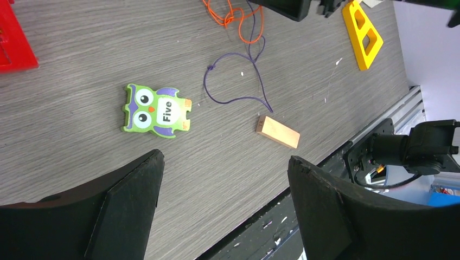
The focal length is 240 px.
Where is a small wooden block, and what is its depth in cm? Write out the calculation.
Location: (272, 129)
Edge pixels: (274, 140), (282, 124)
Apparent span = √((282 - 274)² + (140 - 124)²) = 18 px
Physical span ≈ 2.7 cm
Depth = focal length · physical span / apparent span = 240 · 2.7 / 18 = 36.0 cm
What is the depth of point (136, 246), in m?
0.107
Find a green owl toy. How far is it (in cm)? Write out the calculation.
Location: (155, 110)
Edge pixels: (123, 108), (185, 114)
Apparent span = √((185 - 123)² + (114 - 108)²) = 62 px
Physical span ≈ 6.4 cm
Depth = focal length · physical span / apparent span = 240 · 6.4 / 62 = 24.8 cm
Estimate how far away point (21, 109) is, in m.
0.200
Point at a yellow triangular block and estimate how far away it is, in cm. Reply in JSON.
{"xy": [359, 27], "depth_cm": 47.1}
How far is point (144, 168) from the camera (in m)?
0.115
